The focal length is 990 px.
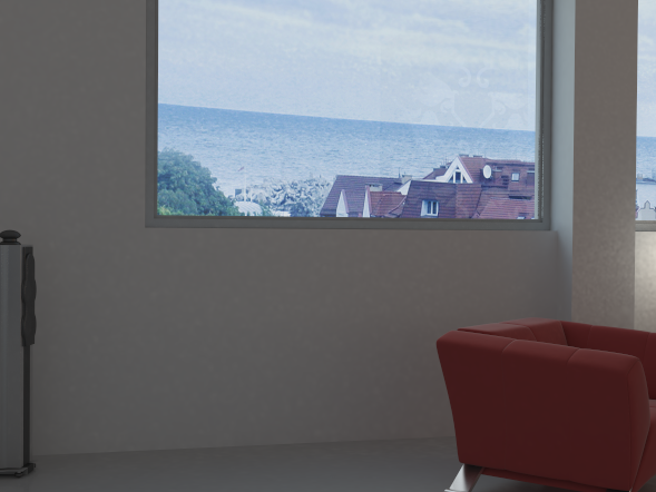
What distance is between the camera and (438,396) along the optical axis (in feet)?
18.7

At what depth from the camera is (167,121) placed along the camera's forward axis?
18.0 feet

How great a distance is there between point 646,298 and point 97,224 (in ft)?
10.7

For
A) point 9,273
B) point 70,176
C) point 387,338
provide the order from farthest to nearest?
1. point 387,338
2. point 70,176
3. point 9,273

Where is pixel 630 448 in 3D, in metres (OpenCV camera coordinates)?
(1.24, 0.83, 4.00)

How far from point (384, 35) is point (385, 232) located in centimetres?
115

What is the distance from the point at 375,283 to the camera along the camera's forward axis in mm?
5606

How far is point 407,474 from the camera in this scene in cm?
483

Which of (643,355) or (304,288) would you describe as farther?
(304,288)

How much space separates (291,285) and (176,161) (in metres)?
0.93

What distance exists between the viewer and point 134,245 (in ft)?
17.5

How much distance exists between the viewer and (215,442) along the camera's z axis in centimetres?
543

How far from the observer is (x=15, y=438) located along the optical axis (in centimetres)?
477

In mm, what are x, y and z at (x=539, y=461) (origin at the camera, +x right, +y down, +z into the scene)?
(915, 932, 4241)

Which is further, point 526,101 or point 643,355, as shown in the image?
point 526,101

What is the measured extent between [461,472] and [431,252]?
61.7 inches

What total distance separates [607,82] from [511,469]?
2.49m

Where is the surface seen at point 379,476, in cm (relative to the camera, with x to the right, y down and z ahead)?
(25, 112, 478)

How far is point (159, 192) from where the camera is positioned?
215 inches

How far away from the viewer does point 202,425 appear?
5.42m

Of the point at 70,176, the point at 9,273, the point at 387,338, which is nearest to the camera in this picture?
the point at 9,273

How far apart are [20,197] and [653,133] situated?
377cm

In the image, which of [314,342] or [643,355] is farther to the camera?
[314,342]
